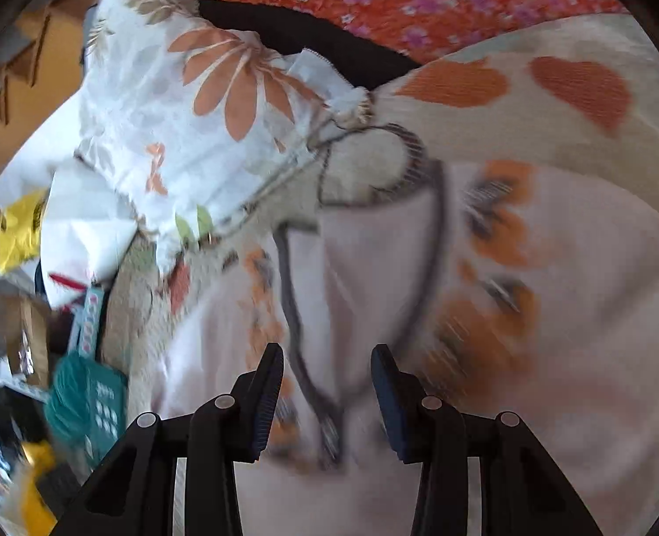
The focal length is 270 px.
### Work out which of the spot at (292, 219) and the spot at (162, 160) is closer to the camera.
The spot at (292, 219) is closest.

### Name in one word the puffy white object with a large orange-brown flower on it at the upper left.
Pillow

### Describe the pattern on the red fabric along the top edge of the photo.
Small floral print

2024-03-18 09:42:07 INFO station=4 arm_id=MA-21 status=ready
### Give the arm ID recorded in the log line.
MA-21

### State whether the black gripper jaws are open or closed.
The black gripper jaws are open.

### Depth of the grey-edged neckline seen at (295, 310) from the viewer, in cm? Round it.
That's 15 centimeters.

